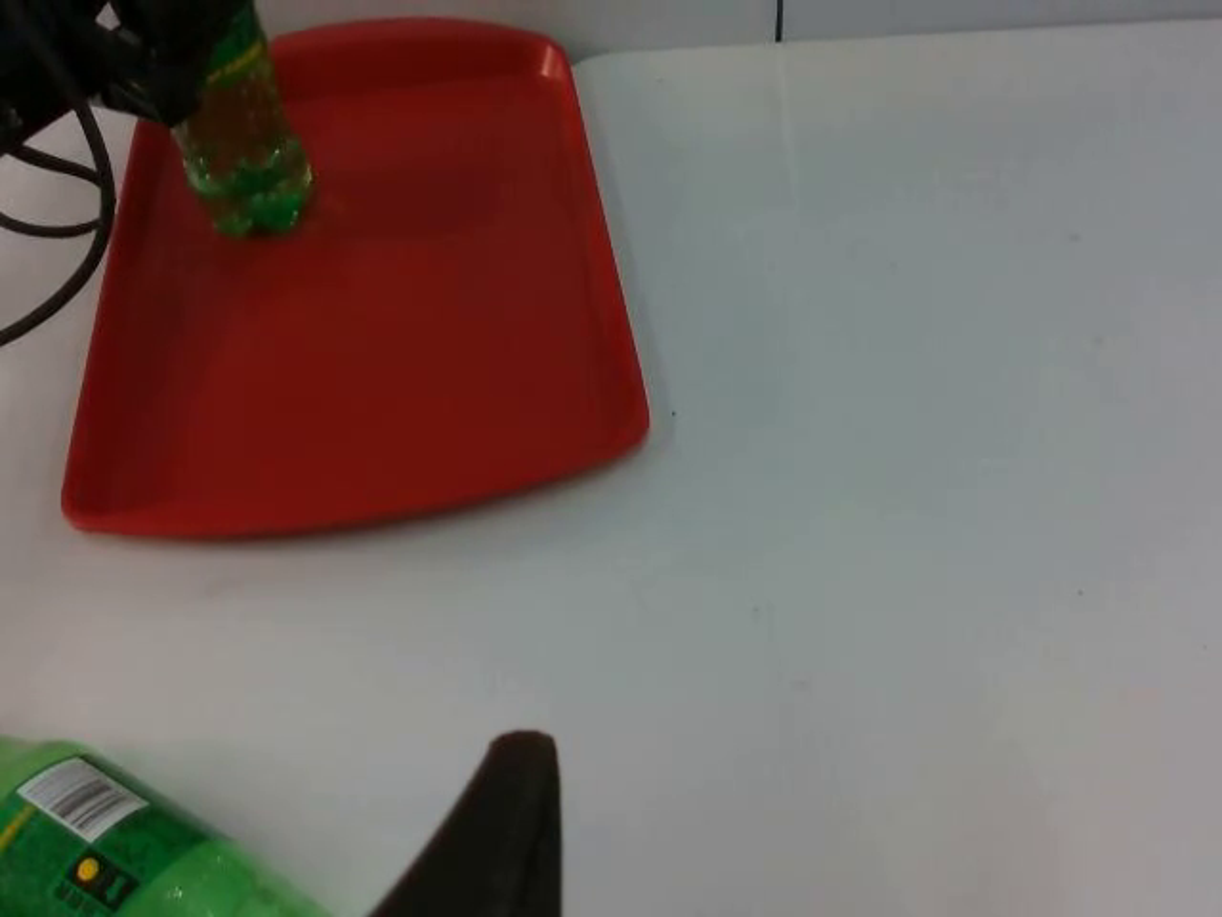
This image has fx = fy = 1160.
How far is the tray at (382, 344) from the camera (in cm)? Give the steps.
Physical span ≈ 25.7 cm
Opposite edges: (93, 325), (605, 226)
Apparent span = √((605 - 93)² + (325 - 226)²) = 521 px
Distance = focal length · physical span / apparent span = 1160 · 25.7 / 521 = 57.2 cm
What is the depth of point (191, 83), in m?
0.483
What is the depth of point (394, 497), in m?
0.482
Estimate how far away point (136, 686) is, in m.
0.454
